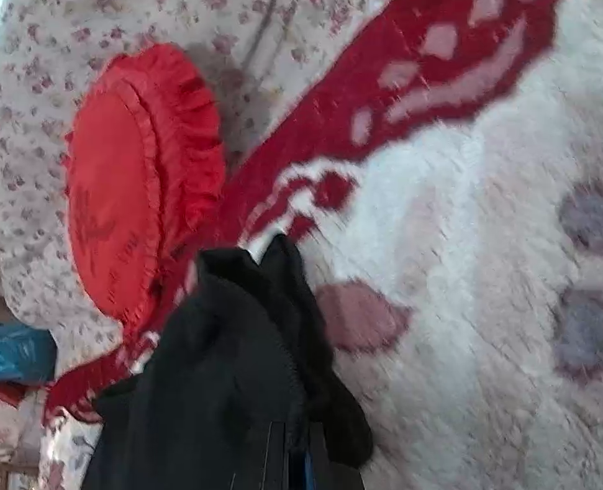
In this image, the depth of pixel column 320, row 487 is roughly 76 millimeters.
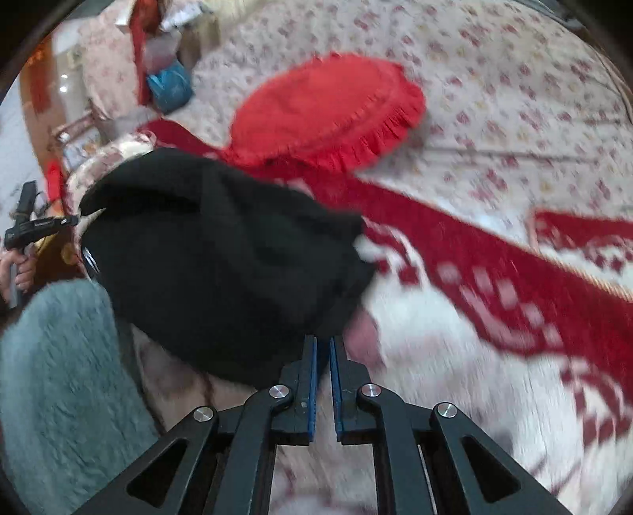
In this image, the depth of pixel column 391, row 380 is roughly 135 millimeters.
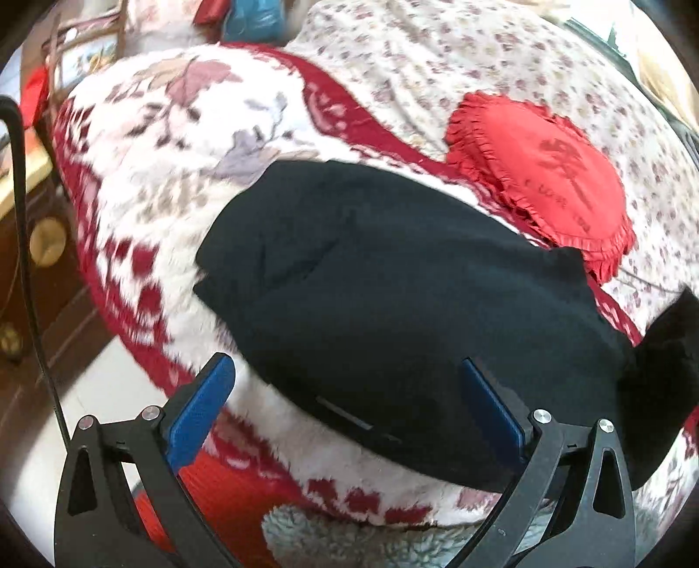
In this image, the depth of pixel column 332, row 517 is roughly 151 millimeters.
